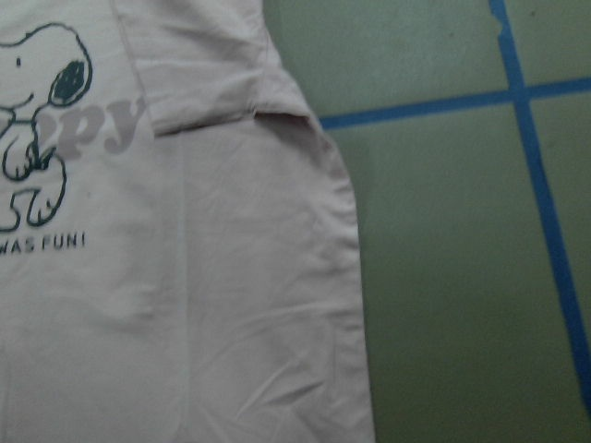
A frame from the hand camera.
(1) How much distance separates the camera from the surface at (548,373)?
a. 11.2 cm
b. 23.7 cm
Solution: b
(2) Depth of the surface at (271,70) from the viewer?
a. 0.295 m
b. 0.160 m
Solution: a
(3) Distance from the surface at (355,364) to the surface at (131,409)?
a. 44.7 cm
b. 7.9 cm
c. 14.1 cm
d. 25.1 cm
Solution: c
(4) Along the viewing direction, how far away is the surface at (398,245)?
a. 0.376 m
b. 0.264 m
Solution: b
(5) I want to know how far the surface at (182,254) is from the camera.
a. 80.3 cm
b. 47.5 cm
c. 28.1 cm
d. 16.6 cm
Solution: c
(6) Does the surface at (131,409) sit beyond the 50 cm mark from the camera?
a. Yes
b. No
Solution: b
